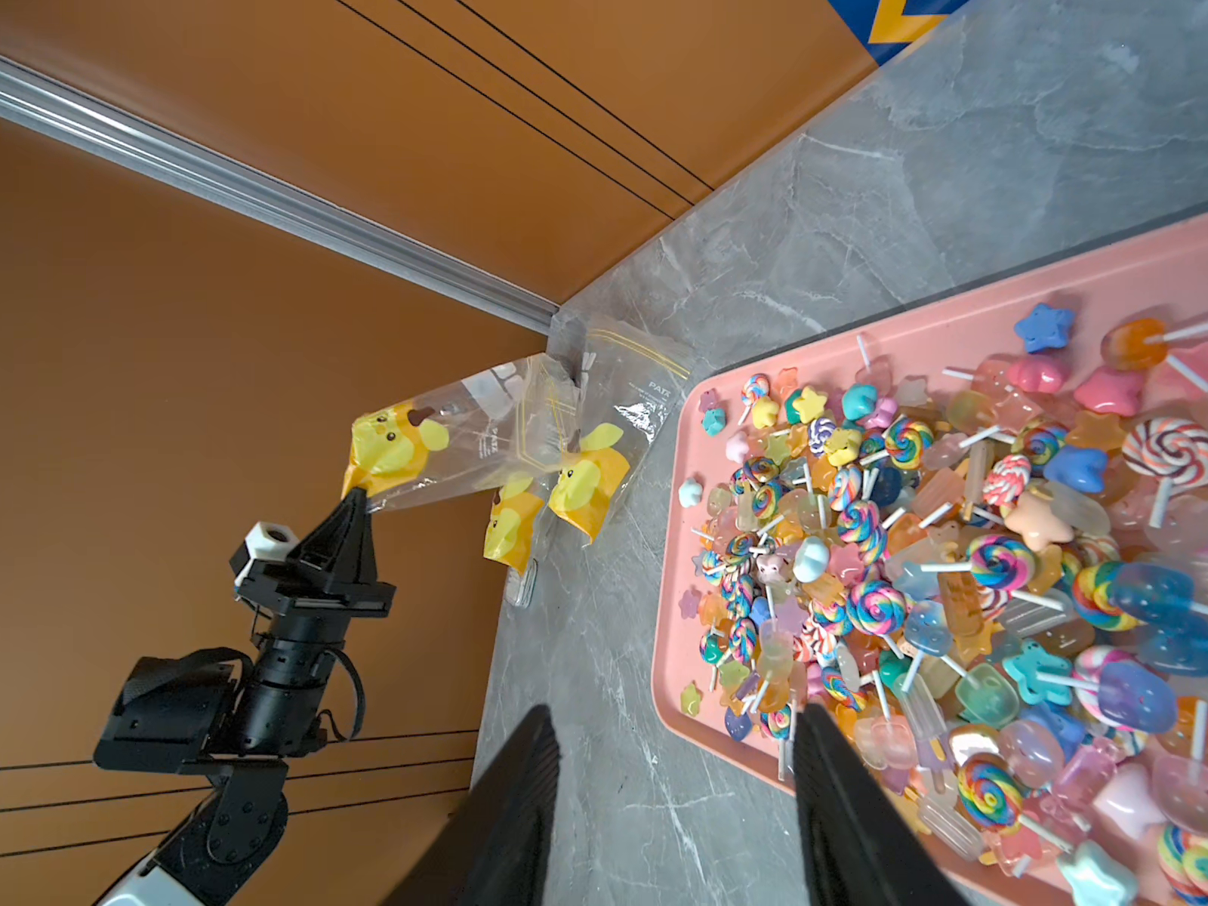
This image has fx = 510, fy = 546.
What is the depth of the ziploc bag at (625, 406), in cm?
49.0
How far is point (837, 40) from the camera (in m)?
0.408
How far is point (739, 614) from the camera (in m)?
0.341
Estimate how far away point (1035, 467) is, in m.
0.235
